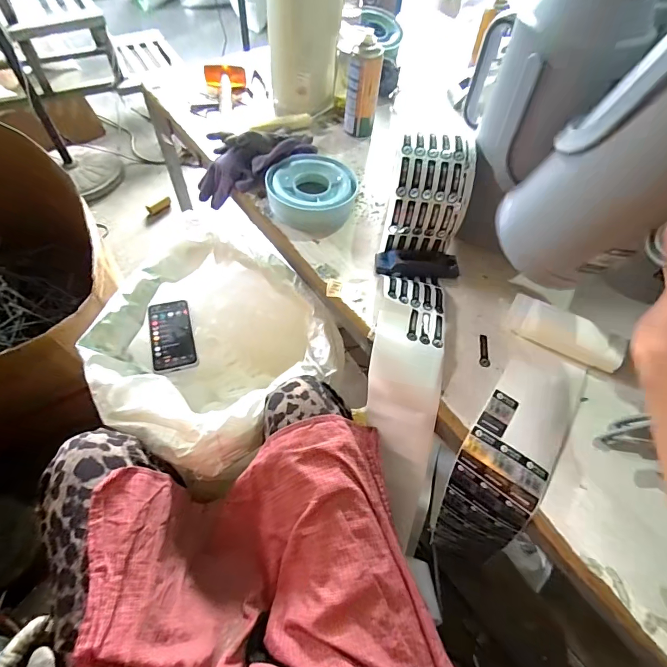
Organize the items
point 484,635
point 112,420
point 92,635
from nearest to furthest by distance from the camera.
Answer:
point 92,635
point 112,420
point 484,635

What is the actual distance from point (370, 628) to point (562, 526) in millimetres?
237

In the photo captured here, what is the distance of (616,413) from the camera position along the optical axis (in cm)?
49.0

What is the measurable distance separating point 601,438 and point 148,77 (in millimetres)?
2014

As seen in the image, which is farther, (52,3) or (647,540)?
(52,3)

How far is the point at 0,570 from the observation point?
0.675 metres

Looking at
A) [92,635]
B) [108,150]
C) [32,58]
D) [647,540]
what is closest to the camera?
[92,635]

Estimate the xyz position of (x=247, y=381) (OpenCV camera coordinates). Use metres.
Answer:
(-0.154, 0.087, 0.684)

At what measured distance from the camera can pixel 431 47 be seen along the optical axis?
3.714 feet

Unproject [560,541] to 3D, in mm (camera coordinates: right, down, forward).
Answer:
(246, 226, 412)

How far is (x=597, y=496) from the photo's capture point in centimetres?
43.7

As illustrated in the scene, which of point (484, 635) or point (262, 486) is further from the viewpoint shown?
point (484, 635)

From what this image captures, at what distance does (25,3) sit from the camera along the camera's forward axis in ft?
4.943

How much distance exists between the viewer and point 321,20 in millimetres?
741

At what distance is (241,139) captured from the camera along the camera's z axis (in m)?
0.673

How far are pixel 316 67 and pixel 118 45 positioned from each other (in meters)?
1.487

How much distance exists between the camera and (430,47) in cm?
113.2

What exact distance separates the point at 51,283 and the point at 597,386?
126.2cm

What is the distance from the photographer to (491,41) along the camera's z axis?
53.5 centimetres

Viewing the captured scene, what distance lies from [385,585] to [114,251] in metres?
1.416

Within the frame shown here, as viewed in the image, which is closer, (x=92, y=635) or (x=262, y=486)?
(x=92, y=635)

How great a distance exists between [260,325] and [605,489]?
1.901 ft

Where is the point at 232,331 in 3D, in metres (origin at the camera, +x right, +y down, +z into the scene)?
(-0.193, -0.004, 0.723)
